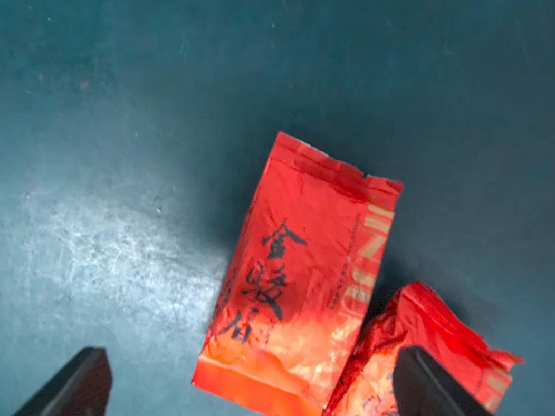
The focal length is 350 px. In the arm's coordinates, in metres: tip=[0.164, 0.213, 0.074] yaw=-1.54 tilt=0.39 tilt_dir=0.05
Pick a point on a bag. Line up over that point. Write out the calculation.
Bag: pixel (298, 286)
Where the gripper would land: (242, 305)
Gap right in the picture ≈ 0.021 m
Gap up in the picture ≈ 0.007 m
Picture right, in the arm's axes = (cos(yaw), sin(yaw)) = (cos(-1.54), sin(-1.54)) = (0.031, -1.000)
Picture up, in the arm's axes = (-sin(yaw), cos(yaw)) = (1.000, 0.031)
Move = gap right * picture right + gap up * picture up = 0.021 * (0.031, -1.000) + 0.007 * (1.000, 0.031) = (0.008, -0.021) m
Target = tip + move = (0.164, 0.213) + (0.008, -0.021) = (0.172, 0.192) m
Length of the move = sqrt(0.008^2 + (-0.021)^2) = 0.022 m
Lined up before the move (within 0.02 m)? 0.022 >= 0.02, so no
